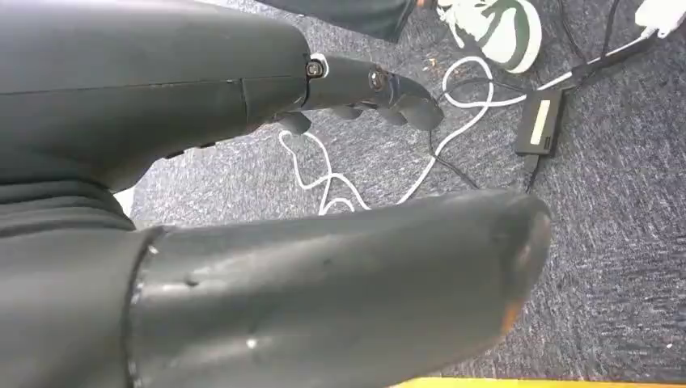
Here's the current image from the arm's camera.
**Question:** Which has more distance from the camera: the spot at (588, 286) or the spot at (261, 185)?
**Answer:** The spot at (261, 185).

**Question:** At what distance from the camera does the spot at (410, 16) appear?
**Answer:** 752mm.

**Question:** Quick check: how far is the spot at (493, 165) from the spot at (261, 185)?
**Answer:** 610mm.

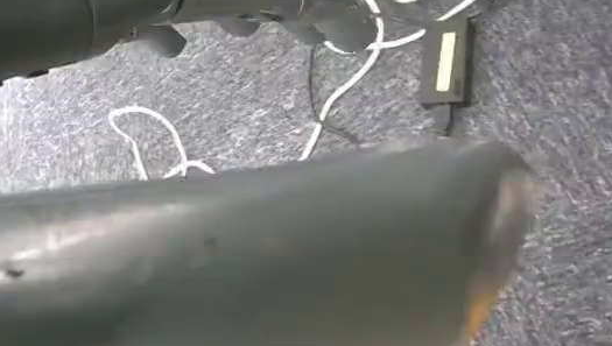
**Question:** Which has more distance from the camera: the spot at (195, 142) or the spot at (393, 106)?
**Answer:** The spot at (195, 142).

**Question:** At what distance from the camera does the spot at (328, 68) appear?
**Answer:** 706mm.

**Question:** Quick check: how far is the spot at (1, 170) from the spot at (328, 68)?
**Answer:** 870mm.

